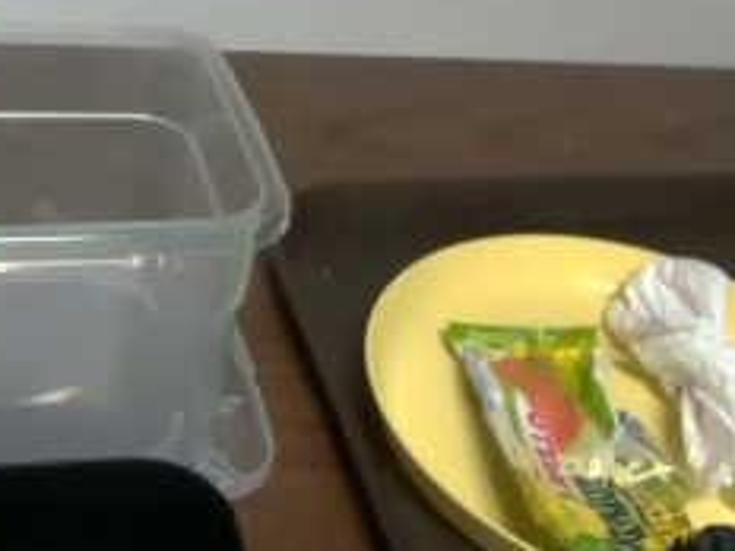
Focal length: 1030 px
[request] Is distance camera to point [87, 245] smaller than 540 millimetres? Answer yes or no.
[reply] Yes.
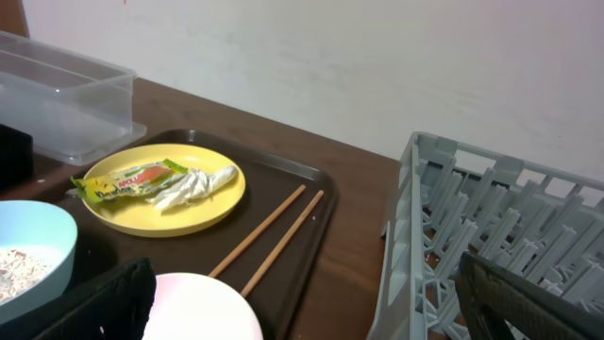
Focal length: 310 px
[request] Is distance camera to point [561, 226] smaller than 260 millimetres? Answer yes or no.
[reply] No.
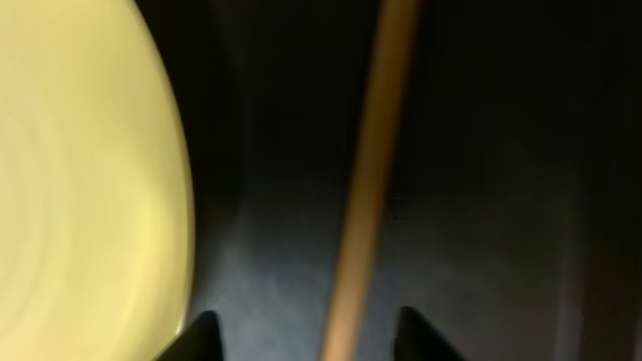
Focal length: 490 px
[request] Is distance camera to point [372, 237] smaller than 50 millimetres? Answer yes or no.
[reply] No.
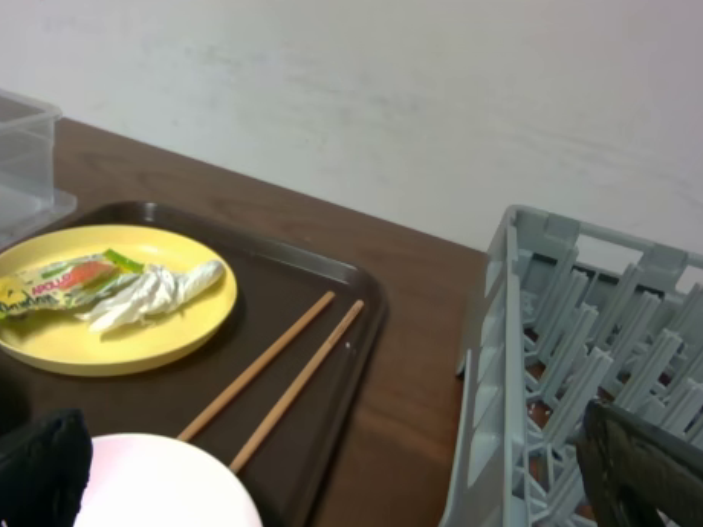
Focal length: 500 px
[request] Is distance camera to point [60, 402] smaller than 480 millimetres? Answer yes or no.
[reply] Yes.
